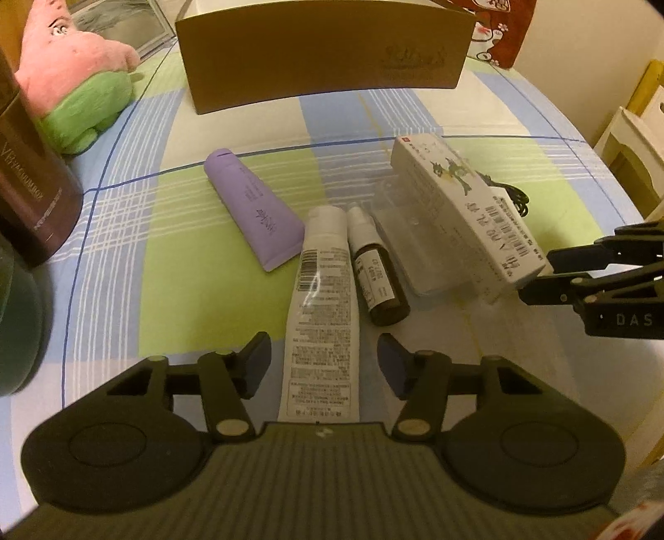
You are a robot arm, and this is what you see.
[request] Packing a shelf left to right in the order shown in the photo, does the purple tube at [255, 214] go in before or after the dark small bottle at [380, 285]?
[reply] Before.
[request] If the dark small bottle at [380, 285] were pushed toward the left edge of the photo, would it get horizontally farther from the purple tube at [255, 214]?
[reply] No.
